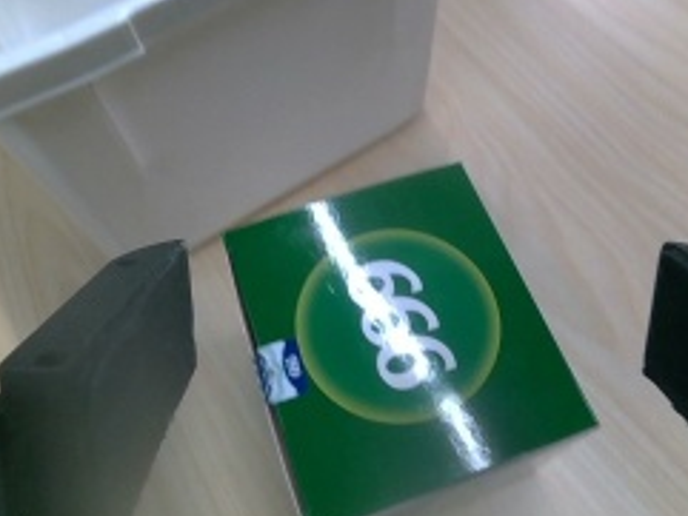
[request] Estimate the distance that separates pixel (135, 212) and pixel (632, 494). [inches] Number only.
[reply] 7.8
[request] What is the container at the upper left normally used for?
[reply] It is normally used for storing or holding things.
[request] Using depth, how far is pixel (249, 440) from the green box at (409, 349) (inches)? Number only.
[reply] 3.8
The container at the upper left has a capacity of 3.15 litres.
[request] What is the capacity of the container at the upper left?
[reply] Its capacity is 3.15 litres.
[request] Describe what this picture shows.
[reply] A shiny green box with a circle and white digits on top sits on a light wood surface beside a white plastic bin, with dark gripper fingers on either side.
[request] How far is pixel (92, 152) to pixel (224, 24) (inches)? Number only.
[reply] 2.1
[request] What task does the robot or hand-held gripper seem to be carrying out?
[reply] It seems to be reaching to pick up the green box.
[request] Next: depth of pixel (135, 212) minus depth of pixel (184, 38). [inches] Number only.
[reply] 2.0
